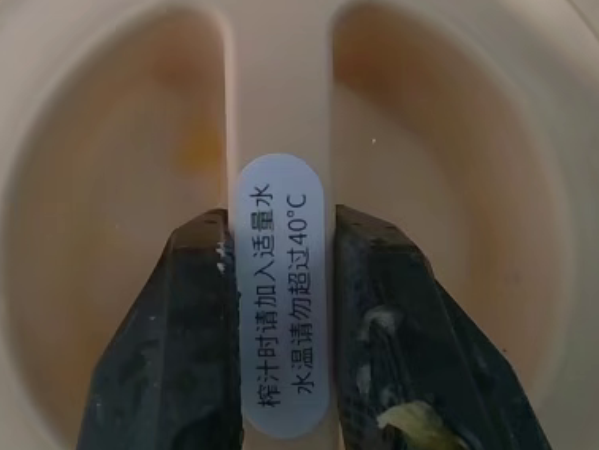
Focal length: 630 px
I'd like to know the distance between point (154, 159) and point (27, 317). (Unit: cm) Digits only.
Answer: 3.7
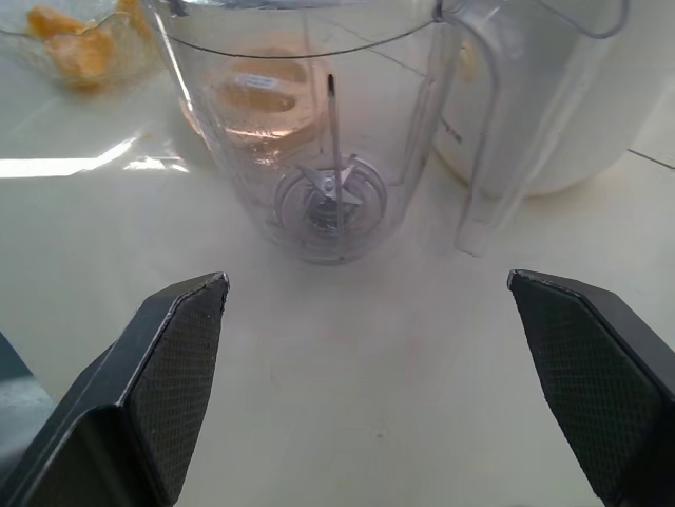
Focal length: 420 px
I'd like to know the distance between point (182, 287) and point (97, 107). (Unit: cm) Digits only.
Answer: 35.8
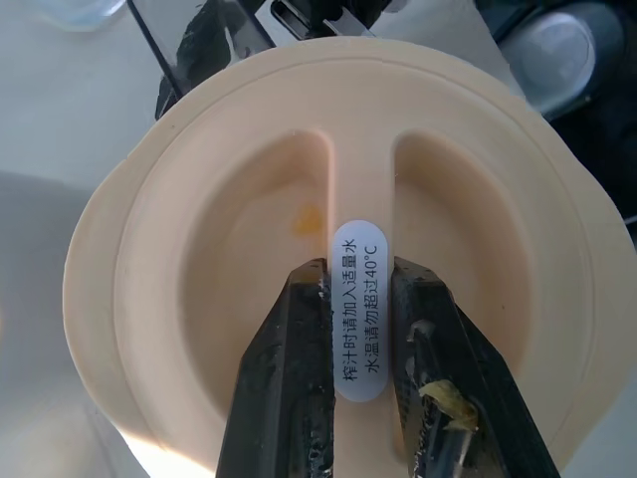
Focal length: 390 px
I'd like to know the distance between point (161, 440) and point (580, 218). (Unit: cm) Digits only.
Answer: 11.7
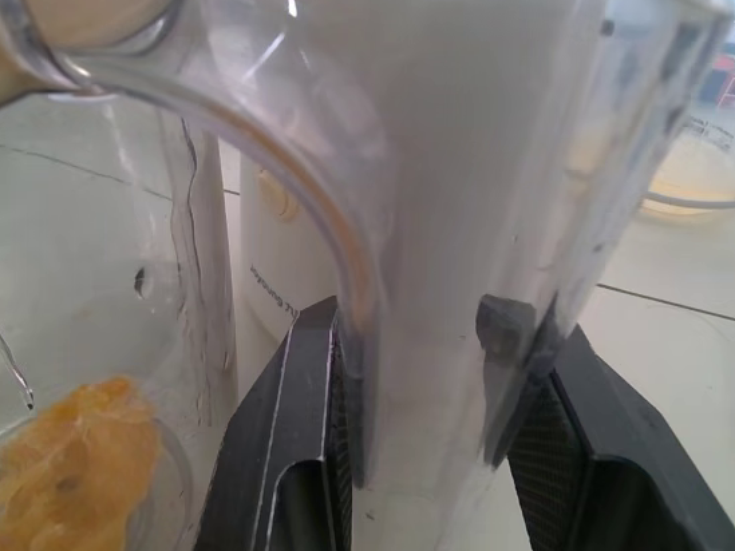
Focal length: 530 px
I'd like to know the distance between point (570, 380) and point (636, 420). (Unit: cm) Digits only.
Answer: 0.9
